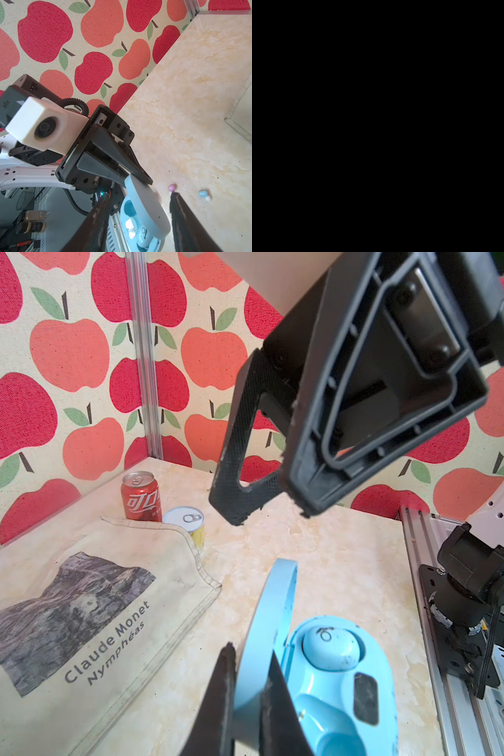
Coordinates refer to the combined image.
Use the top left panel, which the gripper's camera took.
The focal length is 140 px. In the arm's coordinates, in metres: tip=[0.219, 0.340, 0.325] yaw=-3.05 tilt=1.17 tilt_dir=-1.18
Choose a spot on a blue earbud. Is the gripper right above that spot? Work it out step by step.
Blue earbud: pixel (203, 194)
Going straight down, the gripper lands at: (223, 219)
Offset right in the picture ~ -0.026 m
Offset up in the picture ~ 0.048 m
Picture right, in the arm's axes = (cos(yaw), sin(yaw)) = (cos(-3.05), sin(-3.05)) = (-0.996, -0.091)
Picture up, in the arm's axes = (-sin(yaw), cos(yaw)) = (0.091, -0.996)
Move = offset right * picture right + offset up * picture up = -0.026 * (-0.996, -0.091) + 0.048 * (0.091, -0.996) = (0.030, -0.045) m
Goal = tip + move = (0.219, 0.340) + (0.030, -0.045) = (0.249, 0.295) m
Length of the move = sqrt(0.030**2 + (-0.045)**2) = 0.054 m
Lined up (within 0.02 m)? 0.054 >= 0.02, so no
